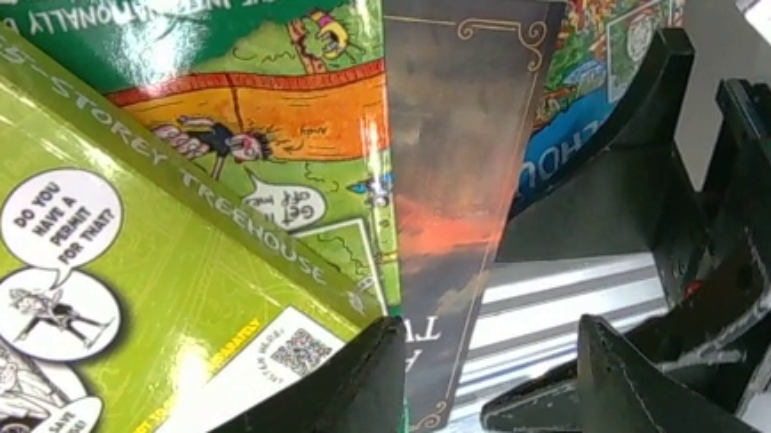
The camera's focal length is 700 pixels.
To slide the lime-green cover near 91,281 toward the centre of the photo, which side of it should you push on, right or left?
Left

If this photo were printed and then turned round through a half circle, which side would the lime-green cover near 91,281 be on, right or left?
Right

